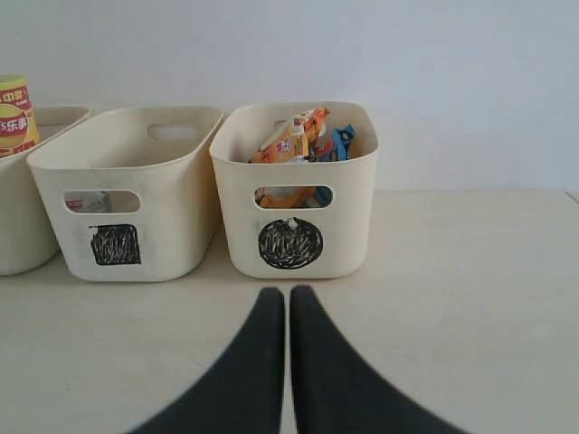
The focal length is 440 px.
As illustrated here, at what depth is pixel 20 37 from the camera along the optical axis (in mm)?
620

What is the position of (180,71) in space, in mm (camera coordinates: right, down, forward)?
(-150, -178, 625)

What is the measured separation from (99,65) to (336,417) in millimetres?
666

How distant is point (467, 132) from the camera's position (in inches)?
24.95

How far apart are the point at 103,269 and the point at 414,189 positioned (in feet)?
1.47

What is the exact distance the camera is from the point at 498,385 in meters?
0.36

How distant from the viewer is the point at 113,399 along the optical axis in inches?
14.21

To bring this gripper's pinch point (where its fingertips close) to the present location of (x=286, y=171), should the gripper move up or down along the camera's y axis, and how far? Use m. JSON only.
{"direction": "up", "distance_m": 0.058}

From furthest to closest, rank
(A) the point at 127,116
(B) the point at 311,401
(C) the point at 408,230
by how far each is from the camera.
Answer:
(A) the point at 127,116 → (C) the point at 408,230 → (B) the point at 311,401

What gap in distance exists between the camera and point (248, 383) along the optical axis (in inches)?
2.83

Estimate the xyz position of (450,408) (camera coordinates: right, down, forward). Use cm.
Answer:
(12.3, 15.9, 34.1)

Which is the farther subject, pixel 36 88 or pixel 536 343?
pixel 36 88

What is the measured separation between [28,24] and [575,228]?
2.513ft

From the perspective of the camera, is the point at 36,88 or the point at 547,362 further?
the point at 36,88

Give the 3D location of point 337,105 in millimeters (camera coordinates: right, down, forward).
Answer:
(69, -129, 613)

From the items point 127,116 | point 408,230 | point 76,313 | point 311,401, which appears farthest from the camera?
point 127,116

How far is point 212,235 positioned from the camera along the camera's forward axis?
55.6cm

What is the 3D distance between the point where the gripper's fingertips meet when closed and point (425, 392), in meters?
0.28

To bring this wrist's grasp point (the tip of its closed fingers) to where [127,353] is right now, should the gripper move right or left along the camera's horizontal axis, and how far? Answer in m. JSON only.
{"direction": "left", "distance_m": 0.144}

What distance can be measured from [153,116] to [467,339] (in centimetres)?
49.7

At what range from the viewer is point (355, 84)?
61.5 cm

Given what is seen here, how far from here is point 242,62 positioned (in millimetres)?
613

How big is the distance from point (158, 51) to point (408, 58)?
1.107 feet

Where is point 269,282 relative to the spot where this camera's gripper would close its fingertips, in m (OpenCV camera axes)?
(-0.020, 0.060, 0.369)

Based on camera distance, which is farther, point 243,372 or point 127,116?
point 127,116

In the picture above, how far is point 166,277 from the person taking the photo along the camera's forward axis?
1.620 feet

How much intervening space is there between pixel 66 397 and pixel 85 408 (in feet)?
0.08
